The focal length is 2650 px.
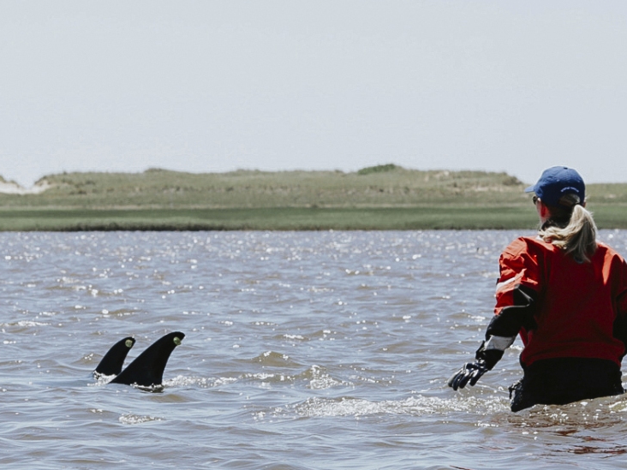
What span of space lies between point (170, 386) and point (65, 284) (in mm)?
35816

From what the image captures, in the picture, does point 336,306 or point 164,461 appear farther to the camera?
point 336,306

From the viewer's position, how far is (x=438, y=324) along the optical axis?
41486 millimetres

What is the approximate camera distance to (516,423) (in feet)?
69.9

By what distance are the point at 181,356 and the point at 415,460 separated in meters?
14.7

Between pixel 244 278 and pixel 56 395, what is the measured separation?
4152cm

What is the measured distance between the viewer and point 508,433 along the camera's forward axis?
67.5ft

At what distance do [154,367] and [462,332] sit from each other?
12.1 m

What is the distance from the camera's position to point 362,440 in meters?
20.6

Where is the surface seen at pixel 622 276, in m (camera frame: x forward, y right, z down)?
(20.61, 2.40, 0.32)

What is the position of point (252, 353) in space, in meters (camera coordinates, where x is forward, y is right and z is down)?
(33.53, -0.77, 1.50)

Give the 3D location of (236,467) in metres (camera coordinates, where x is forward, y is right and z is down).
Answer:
(18.45, -0.53, 1.62)

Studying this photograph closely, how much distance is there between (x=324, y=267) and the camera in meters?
79.7

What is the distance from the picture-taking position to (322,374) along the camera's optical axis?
29.3 metres

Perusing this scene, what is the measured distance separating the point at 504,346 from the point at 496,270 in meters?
55.5

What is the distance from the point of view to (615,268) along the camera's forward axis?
67.3 ft

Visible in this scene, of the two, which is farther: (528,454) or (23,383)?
(23,383)

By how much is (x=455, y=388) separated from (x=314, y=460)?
5.32 ft

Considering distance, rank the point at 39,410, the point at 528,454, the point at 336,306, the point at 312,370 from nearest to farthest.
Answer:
the point at 528,454 → the point at 39,410 → the point at 312,370 → the point at 336,306

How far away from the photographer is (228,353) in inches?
1325

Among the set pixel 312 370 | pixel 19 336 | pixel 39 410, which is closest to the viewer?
pixel 39 410

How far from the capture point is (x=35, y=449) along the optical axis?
19864mm

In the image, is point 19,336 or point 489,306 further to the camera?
point 489,306
